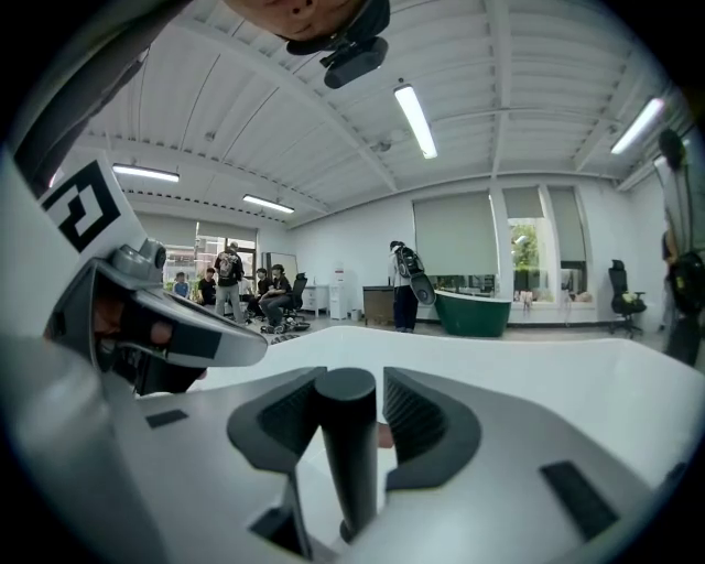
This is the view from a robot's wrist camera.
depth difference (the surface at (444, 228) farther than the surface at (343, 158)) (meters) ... 0.58
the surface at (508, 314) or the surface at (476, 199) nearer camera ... surface at (508, 314)
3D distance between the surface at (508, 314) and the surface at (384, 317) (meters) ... 2.00
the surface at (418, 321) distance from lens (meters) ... 3.14
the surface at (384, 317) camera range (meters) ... 2.99
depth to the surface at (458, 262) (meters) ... 2.86
